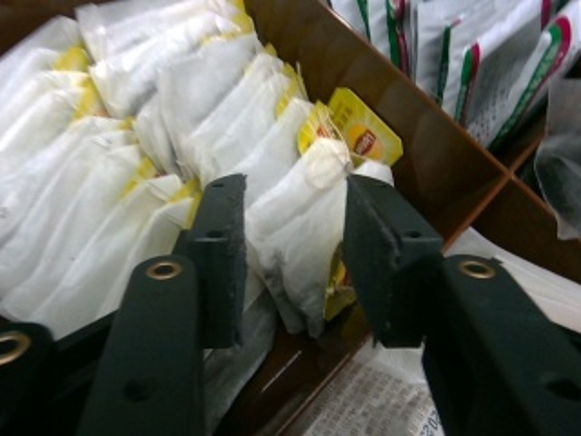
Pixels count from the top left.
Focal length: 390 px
<question>More than 5.8 cm between the camera and the surface at (95, 28)? Reply YES or NO.</question>
<answer>YES</answer>
<question>Give me the depth of the surface at (126, 149). Use centimetres.</question>
<answer>11.1 cm, roughly.</answer>
<question>How far would I have to move to get from the surface at (126, 149) to the surface at (538, 235) in a straight line? Use centimetres.</question>
<answer>My estimate is 12.2 cm.</answer>
<question>Tell me the distance from the viewpoint to the surface at (329, 287). Use centimetres.</question>
<answer>Roughly 11.4 cm.</answer>
<question>Measure the straight-line distance from the surface at (329, 287) to the surface at (100, 247). Use centimetres.</question>
<answer>Looks like 6.3 cm.</answer>
